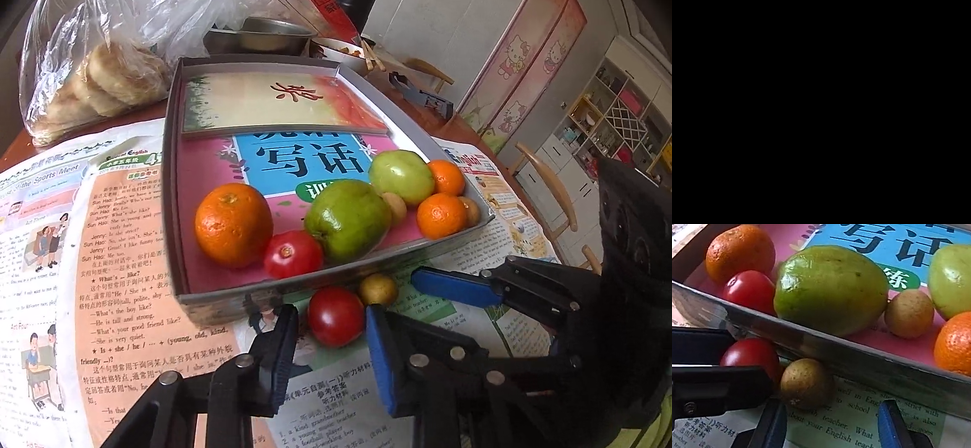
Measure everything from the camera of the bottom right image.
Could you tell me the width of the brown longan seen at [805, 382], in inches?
1.0
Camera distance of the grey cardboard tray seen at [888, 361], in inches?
4.1
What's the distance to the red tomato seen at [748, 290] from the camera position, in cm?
13.5
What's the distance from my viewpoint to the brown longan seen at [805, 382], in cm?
12.1
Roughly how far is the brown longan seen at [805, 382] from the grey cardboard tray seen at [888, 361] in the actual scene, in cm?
3.8
